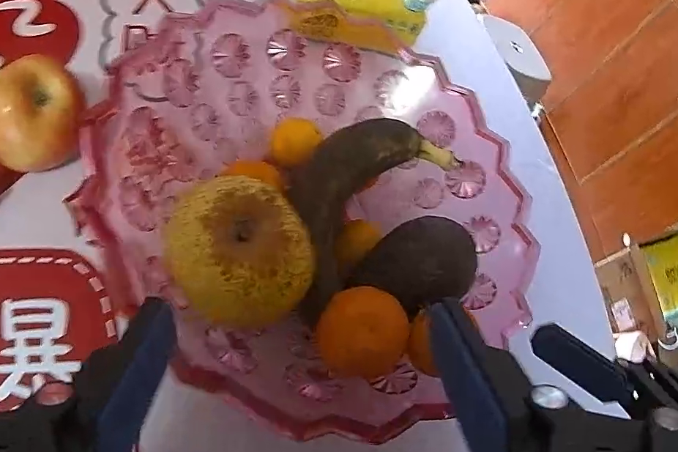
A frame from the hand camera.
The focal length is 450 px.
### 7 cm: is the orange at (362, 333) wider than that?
No

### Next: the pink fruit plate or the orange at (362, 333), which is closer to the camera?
The orange, it seems.

